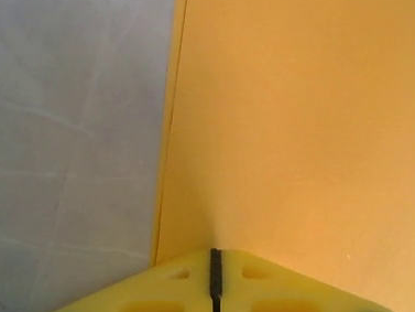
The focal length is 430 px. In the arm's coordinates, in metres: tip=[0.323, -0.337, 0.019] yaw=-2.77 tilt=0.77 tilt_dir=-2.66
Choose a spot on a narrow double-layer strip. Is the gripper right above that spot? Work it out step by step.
Narrow double-layer strip: pixel (338, 64)
Where the gripper would land: (209, 267)
Offset right in the picture ≈ 0.037 m
Offset up in the picture ≈ 0.039 m
Picture right, in the arm's axes = (cos(yaw), sin(yaw)) = (cos(-2.77), sin(-2.77)) = (-0.932, -0.363)
Picture up, in the arm's axes = (-sin(yaw), cos(yaw)) = (0.363, -0.932)
Move = offset right × picture right + offset up × picture up = 0.037 × (-0.932, -0.363) + 0.039 × (0.363, -0.932) = (-0.020, -0.050) m
Target = tip + move = (0.323, -0.337) + (-0.020, -0.050) = (0.303, -0.387) m
Distance to move = √((-0.020)² + (-0.050)²) = 0.054 m
Lined up (within 0.02 m)? 0.054 ≥ 0.02, so no
